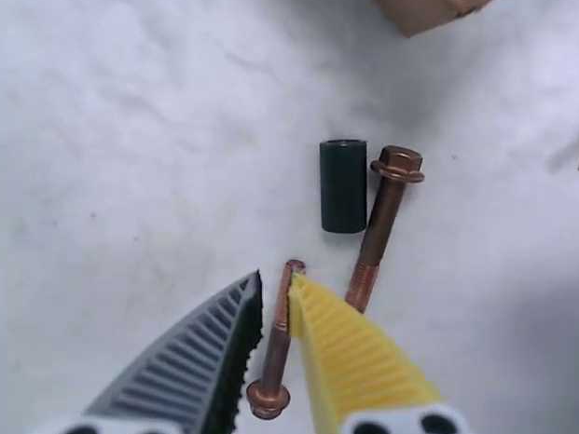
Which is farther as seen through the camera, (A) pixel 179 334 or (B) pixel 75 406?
(B) pixel 75 406

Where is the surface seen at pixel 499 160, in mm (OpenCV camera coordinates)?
(83, -22, 167)

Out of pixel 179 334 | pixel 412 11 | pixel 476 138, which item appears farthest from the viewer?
pixel 476 138

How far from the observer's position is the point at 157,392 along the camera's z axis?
3.31 inches

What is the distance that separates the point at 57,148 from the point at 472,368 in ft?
0.66

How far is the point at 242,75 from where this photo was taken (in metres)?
0.16

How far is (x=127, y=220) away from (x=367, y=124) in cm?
10.7

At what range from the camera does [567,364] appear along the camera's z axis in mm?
189

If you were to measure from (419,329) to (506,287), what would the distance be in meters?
0.04

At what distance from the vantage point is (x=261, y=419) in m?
0.19

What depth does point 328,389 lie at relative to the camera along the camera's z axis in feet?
0.29

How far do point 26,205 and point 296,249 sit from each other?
0.377 ft

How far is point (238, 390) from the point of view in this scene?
99 millimetres

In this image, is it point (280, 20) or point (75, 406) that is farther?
point (75, 406)

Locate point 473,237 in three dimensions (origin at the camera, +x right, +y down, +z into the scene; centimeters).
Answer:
(7.6, 0.8, 17.5)

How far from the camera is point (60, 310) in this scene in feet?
0.62

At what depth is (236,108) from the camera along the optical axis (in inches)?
6.49

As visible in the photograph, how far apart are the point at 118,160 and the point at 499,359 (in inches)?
7.32

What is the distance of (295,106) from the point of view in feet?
0.54

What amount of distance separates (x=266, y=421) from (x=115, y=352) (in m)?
0.08

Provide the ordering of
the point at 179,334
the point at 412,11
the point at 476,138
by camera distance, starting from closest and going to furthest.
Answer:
the point at 179,334 < the point at 412,11 < the point at 476,138

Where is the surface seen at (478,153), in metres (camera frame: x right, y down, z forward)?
(0.075, -0.025, 0.166)

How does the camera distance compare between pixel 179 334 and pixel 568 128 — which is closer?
pixel 179 334
